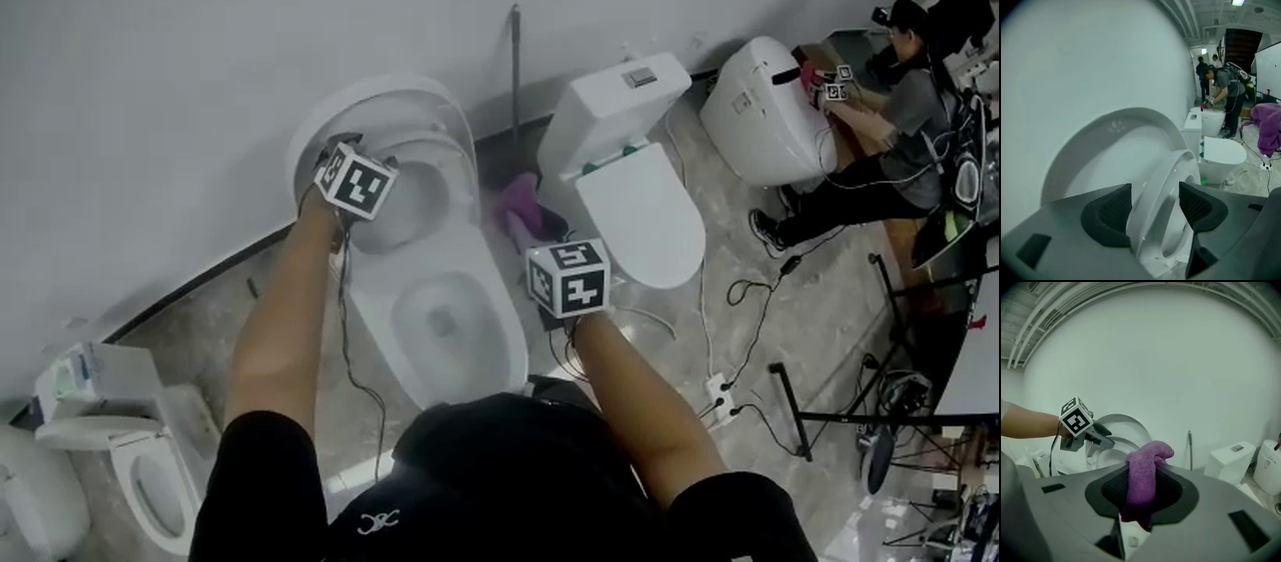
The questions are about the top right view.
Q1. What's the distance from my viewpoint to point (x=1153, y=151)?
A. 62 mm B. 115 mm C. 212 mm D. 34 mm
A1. C

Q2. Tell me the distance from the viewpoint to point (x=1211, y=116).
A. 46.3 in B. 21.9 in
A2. A

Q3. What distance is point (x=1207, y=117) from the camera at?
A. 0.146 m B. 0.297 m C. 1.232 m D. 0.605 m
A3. C

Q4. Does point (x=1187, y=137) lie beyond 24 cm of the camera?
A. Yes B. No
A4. A

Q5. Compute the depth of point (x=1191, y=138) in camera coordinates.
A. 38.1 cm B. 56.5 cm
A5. B

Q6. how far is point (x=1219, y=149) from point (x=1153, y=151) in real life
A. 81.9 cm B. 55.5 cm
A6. A

